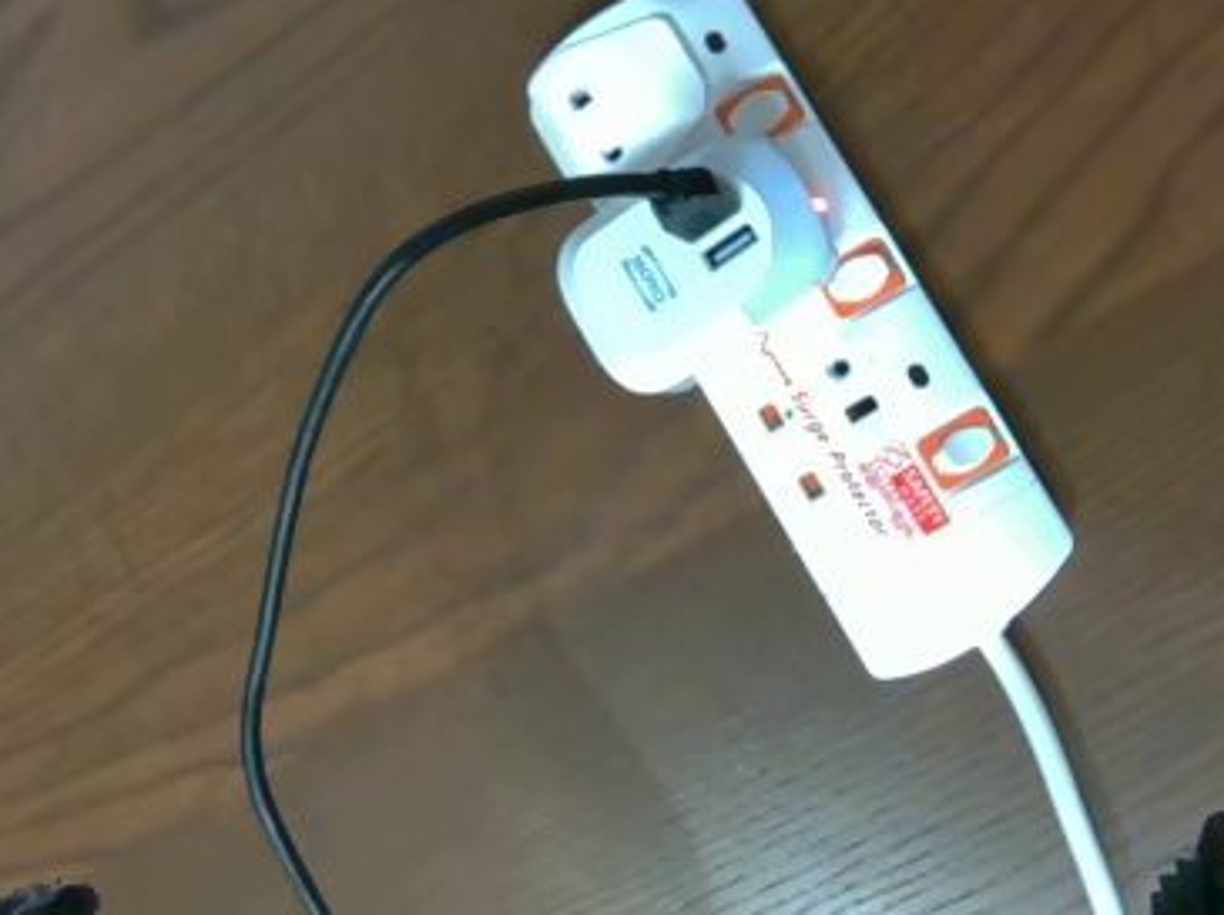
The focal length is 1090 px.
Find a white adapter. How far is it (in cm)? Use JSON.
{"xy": [772, 306], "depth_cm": 27.9}
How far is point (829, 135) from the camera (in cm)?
31.9
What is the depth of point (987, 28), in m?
0.30
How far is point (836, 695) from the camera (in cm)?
33.4
